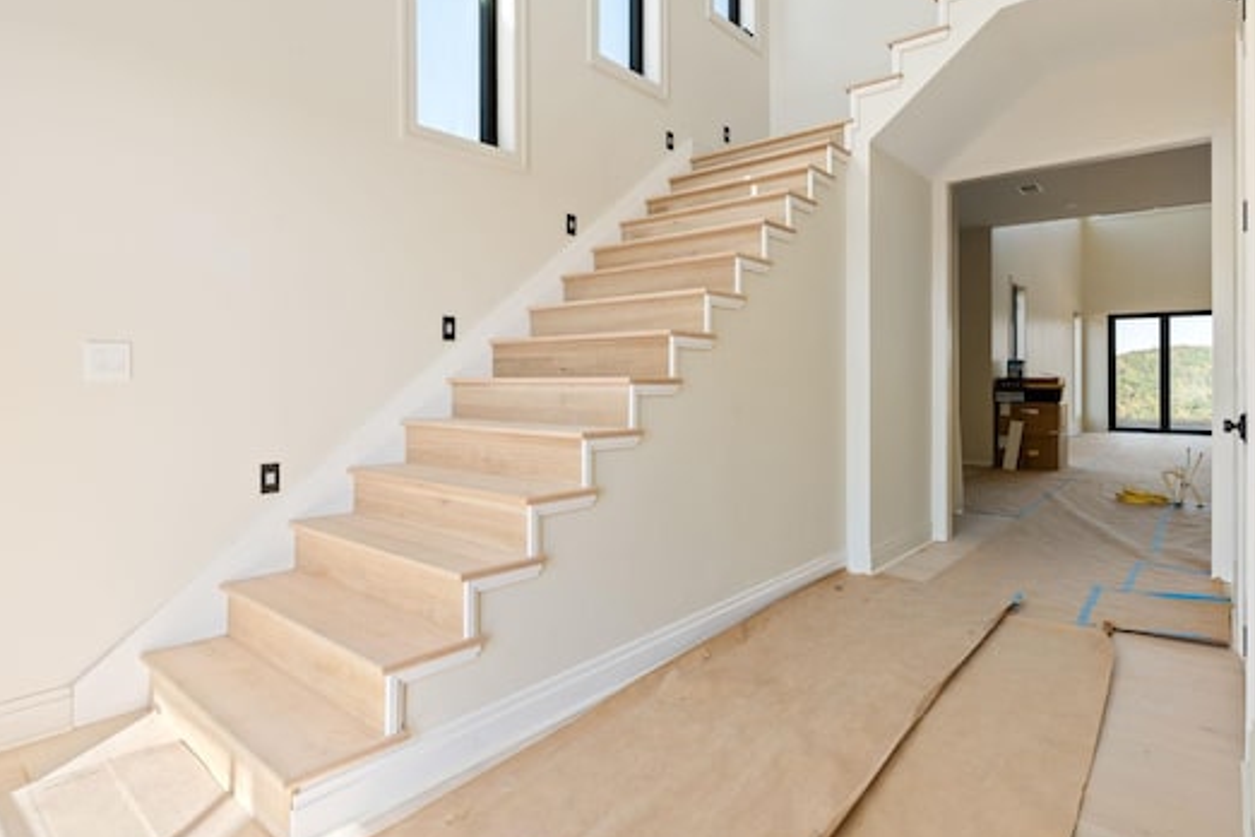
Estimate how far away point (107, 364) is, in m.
2.129
